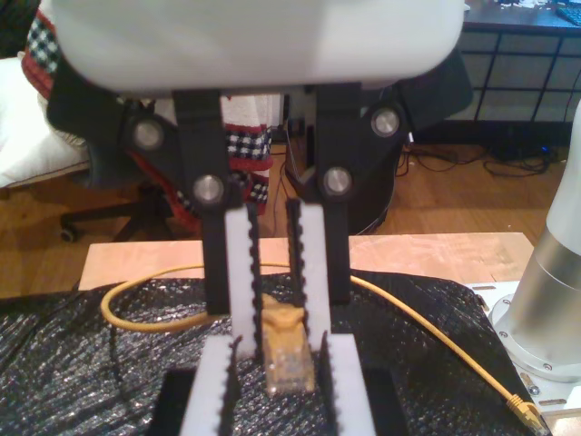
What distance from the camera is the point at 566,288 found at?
50.5 centimetres

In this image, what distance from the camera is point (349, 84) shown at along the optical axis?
12.5 centimetres

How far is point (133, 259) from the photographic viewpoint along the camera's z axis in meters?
0.672

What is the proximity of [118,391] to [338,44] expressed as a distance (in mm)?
394

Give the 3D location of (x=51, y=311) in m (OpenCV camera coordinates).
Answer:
(-0.214, 0.079, 0.497)

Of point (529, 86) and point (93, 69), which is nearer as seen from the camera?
point (93, 69)

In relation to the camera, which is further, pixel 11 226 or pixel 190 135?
pixel 11 226

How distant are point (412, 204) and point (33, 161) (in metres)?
1.274

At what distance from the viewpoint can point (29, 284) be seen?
155.6 cm

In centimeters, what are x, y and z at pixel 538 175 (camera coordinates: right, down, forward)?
(98.5, -18.5, 222.4)

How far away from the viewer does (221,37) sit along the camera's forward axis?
10.9 cm

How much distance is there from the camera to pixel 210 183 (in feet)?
0.439

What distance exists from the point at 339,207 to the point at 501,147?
2421mm

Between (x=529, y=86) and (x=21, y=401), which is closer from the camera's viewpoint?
(x=21, y=401)

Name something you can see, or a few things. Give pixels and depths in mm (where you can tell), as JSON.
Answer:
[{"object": "plug", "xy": [290, 367]}, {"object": "chair", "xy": [109, 182], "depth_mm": 1260}]

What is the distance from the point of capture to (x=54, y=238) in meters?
1.716

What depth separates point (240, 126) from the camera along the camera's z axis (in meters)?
1.111
